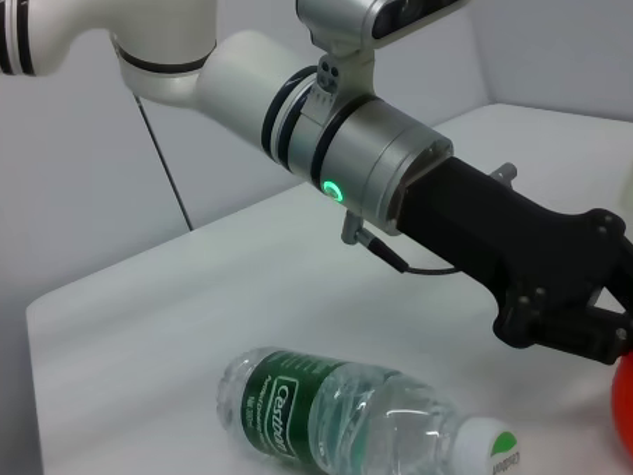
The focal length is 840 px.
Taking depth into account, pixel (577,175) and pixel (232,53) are 15.5 inches apart.
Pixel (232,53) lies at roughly 18.2 inches from the camera.
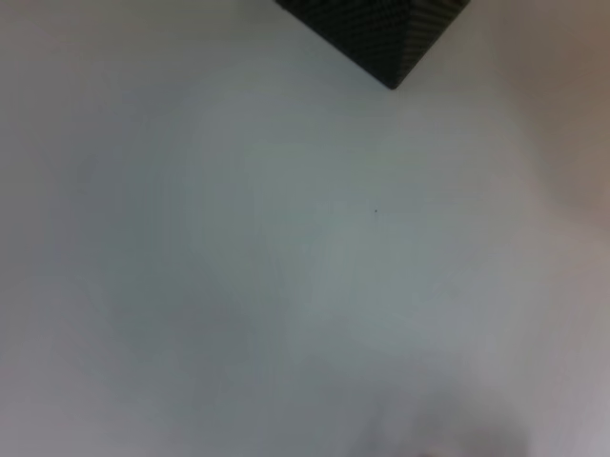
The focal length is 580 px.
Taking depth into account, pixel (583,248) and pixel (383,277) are 2.7 inches apart.
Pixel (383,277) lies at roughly 7.9 inches from the camera.
